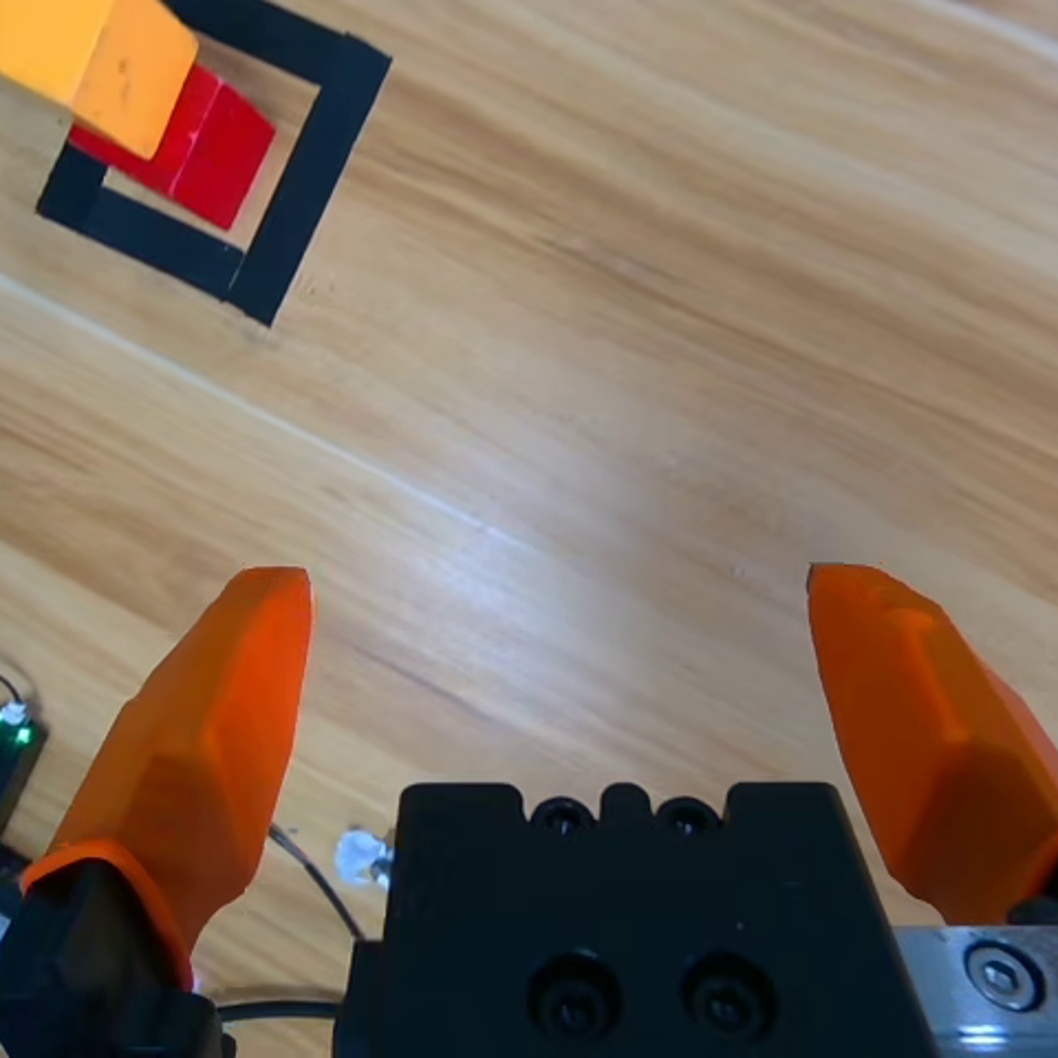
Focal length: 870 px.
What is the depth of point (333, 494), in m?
0.312
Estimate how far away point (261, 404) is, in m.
0.313
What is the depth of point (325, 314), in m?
0.307
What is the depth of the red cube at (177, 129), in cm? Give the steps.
True size ≈ 4.0 cm
Edge pixels: (146, 186), (209, 73)
Size in pixels = sqrt((209 - 146)^2 + (186 - 73)^2) = 129 px
Distance from the camera = focal length * true size / size in pixels = 870 * 4.0 / 129 = 27.0 cm
